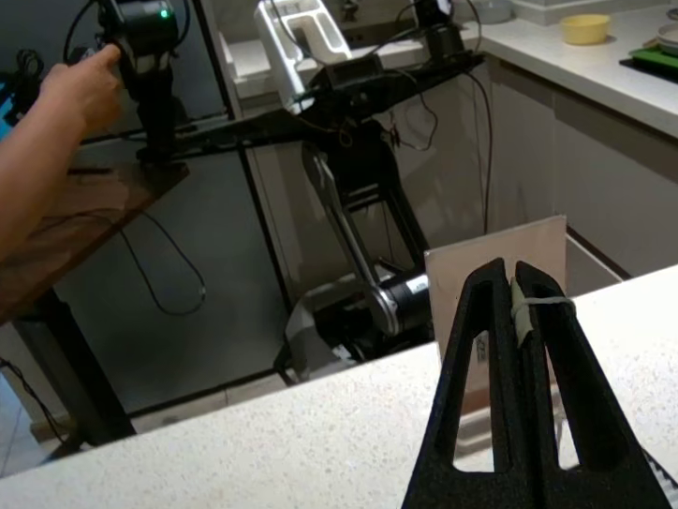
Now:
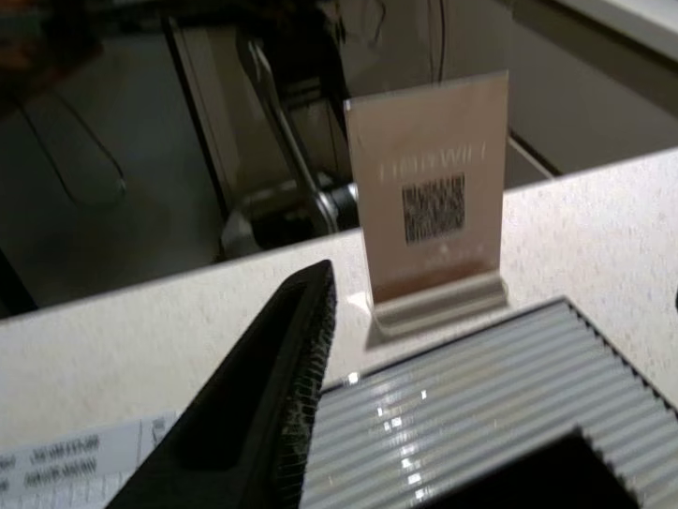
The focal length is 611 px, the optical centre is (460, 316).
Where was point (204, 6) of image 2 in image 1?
[276, 128]
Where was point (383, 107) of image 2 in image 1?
[458, 253]
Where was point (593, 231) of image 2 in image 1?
[648, 337]
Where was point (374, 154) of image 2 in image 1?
[449, 291]
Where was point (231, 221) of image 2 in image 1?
[295, 314]
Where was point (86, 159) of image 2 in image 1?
[166, 264]
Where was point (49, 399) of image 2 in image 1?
out of view
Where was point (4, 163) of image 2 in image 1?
[95, 271]
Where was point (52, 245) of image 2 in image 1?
[133, 342]
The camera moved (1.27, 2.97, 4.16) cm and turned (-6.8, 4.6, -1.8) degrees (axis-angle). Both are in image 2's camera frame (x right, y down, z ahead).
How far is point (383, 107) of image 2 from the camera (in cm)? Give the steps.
Same point in image 1: (458, 253)
Lens distortion: small
Without the rotation = (458, 253) rotated by (6.8, -4.6, 1.8) degrees = (411, 177)
Shift in y = 177 - 107 = 70 px
Pixels from centre = 177 - 316 = -139 px
Depth = (focal length * move down - pixels from centre * move ahead) / shift = (611 * 2.97 - (-139) * 4.16) / 70 = (1814.67 - (-578.24)) / 70 = 2392.91 / 70 = 34.2 cm
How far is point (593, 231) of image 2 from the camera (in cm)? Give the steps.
Same point in image 1: (648, 337)
Lens distortion: small
Without the rotation = (648, 337) rotated by (6.8, -4.6, 1.8) degrees = (596, 270)
Shift in y = 270 - 231 = 39 px
Pixels from centre = 270 - 316 = -46 px
Depth = (focal length * move down - pixels from centre * move ahead) / shift = (611 * 2.97 - (-46) * 4.16) / 39 = (1814.67 - (-191.36)) / 39 = 2006.03 / 39 = 51.4 cm
